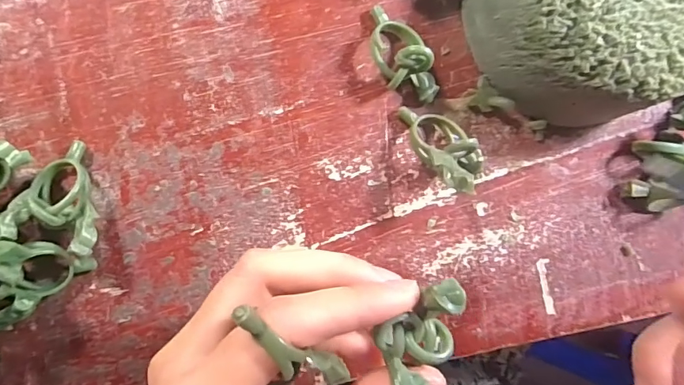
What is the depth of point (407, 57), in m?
0.183
